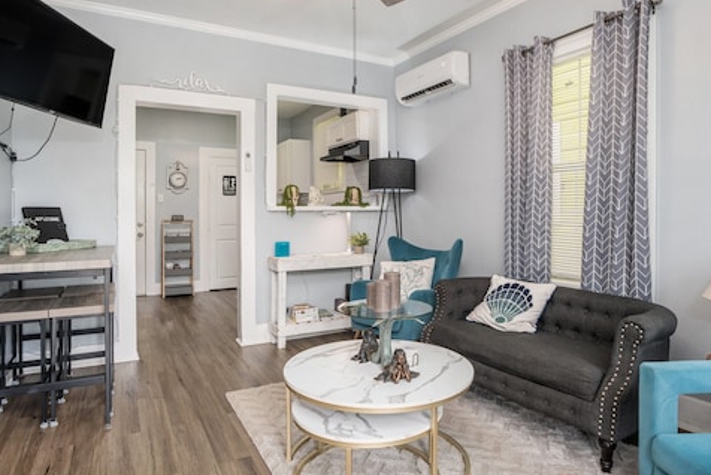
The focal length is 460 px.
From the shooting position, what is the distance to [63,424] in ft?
8.81

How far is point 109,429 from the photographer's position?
261 centimetres

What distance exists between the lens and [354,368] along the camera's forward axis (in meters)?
2.11

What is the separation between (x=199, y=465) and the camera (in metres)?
2.22

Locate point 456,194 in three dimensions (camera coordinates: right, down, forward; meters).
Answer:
(0.90, -0.38, 4.05)

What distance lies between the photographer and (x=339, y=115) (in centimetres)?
570

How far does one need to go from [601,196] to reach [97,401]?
11.2 feet

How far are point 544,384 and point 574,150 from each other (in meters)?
1.62

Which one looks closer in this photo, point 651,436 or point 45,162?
point 651,436

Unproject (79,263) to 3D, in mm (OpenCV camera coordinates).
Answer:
(-1410, 133, 2455)

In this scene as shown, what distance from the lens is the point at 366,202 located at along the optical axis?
16.2ft

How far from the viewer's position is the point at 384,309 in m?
2.10

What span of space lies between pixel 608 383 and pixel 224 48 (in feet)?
12.7

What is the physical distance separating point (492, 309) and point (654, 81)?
1.61 meters

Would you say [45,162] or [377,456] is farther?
[45,162]

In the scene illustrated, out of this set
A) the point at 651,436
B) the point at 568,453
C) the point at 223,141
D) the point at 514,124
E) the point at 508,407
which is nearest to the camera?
the point at 651,436

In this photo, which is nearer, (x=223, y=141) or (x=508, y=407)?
(x=508, y=407)

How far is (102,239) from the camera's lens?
3.75 metres

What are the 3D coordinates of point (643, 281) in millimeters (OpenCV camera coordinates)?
(1615, 247, 2514)

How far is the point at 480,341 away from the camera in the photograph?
2.64 meters

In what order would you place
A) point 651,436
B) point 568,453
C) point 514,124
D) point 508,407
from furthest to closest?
point 514,124 → point 508,407 → point 568,453 → point 651,436

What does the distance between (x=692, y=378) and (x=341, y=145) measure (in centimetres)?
448

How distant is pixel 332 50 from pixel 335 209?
1570 millimetres
